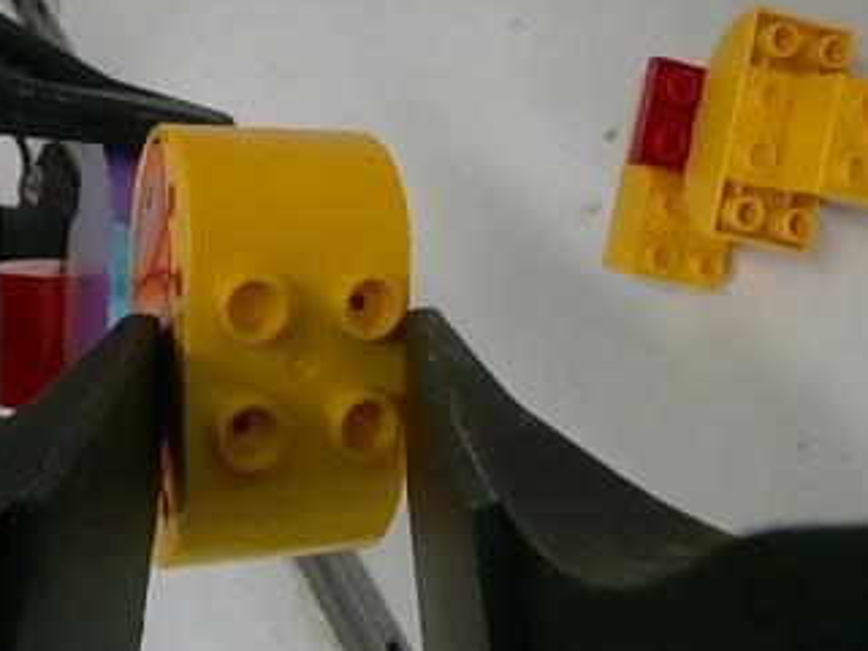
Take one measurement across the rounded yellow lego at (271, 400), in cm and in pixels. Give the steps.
Physical size ≈ 5.7 cm
Edge pixels: (271, 131), (271, 554)
Size in pixels = 554 - 131 = 423 px
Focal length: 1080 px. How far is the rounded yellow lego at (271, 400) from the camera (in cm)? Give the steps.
Distance from the camera = focal length × physical size / size in pixels = 1080 × 5.7 / 423 = 14.6 cm
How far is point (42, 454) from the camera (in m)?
0.09
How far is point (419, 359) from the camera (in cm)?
12.3
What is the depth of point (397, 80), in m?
0.48
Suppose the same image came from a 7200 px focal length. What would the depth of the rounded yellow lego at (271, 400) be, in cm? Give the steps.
Distance from the camera = focal length × physical size / size in pixels = 7200 × 5.7 / 423 = 97.0 cm
